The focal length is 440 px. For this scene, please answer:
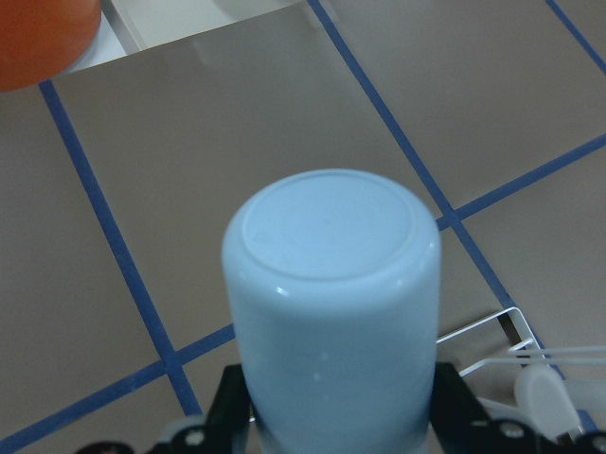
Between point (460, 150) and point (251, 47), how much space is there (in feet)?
0.658

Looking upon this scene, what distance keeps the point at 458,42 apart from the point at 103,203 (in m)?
0.345

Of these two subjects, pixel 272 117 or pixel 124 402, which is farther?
pixel 272 117

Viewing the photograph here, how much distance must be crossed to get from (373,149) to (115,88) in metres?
0.213

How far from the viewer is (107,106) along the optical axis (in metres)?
0.343

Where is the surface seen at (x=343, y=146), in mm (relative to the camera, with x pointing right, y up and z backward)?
(31, 67, -362)

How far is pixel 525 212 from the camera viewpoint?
36.6 centimetres

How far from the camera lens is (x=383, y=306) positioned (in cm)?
9.5

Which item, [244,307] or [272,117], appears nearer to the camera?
[244,307]

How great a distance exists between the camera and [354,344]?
0.098 meters

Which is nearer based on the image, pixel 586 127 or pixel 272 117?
pixel 272 117

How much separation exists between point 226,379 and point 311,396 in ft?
0.142

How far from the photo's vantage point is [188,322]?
11.81 inches

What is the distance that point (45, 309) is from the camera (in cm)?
28.9

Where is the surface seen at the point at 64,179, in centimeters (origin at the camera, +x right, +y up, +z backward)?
(-17.4, 3.5, -31.9)

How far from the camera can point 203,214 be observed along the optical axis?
326 millimetres

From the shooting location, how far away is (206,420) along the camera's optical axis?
0.386 ft

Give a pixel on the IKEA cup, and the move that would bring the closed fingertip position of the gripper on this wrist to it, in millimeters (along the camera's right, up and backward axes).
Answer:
(332, 283), offset (-6, 46, 66)
